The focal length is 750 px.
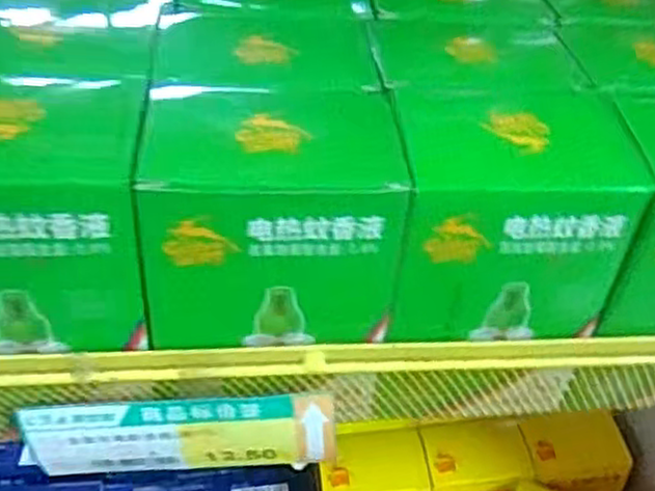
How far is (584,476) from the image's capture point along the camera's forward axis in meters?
0.476

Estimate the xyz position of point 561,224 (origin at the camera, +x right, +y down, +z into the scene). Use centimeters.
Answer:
(6.2, -0.5, 19.6)

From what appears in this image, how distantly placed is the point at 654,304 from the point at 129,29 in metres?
0.181

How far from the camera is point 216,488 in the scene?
494 mm

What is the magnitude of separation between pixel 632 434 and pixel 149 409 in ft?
1.218

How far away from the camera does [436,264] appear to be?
20.3 cm

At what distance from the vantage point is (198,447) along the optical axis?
0.237m

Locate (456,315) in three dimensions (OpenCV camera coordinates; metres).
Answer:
(0.038, 0.020, 0.218)

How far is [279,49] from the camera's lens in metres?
0.231

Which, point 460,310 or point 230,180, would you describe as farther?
point 460,310

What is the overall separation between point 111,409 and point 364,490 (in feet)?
0.881

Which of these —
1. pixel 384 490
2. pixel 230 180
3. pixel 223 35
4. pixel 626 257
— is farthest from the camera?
pixel 384 490

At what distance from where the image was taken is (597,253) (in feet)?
0.670

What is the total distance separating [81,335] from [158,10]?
10.6cm

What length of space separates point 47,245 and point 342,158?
0.075 m

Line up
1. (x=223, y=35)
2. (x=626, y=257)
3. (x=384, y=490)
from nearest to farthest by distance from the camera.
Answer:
(x=626, y=257), (x=223, y=35), (x=384, y=490)

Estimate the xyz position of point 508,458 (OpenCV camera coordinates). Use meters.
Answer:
(0.113, 0.133, 0.471)

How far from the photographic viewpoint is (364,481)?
0.462 meters

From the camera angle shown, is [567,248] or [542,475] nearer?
[567,248]

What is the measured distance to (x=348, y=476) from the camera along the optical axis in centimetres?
46.2

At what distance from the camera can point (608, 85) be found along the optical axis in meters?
0.222

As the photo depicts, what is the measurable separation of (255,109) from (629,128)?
4.15 inches

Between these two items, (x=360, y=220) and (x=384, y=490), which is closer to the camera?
(x=360, y=220)
